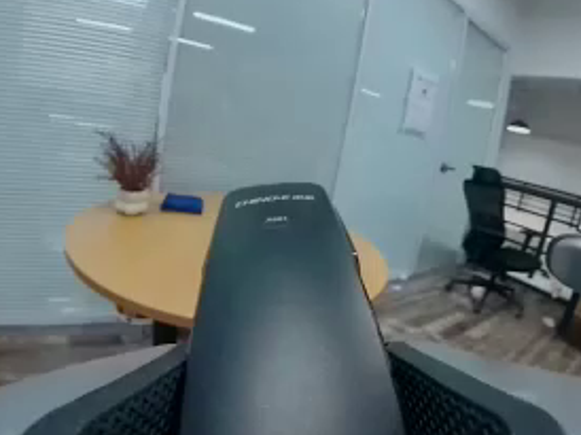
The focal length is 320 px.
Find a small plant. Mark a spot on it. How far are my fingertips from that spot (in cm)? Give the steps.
Where the fingertips would meet: at (303, 336), depth ≈ 11.0 cm
Small plant: at (130, 166), depth ≈ 91.6 cm
Ahead = object depth − fingertip depth = 91.6 − 11.0 = 80.6 cm
Right of the fingertips ≈ -46.6 cm
Down from the fingertips ≈ -12.3 cm
Distance = √(ahead² + right² + down²) = √(80.6² + (-46.6)² + (-12.3)²) = 93.9 cm
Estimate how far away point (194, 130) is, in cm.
144.9
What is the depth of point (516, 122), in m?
5.02
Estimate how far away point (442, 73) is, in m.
2.23
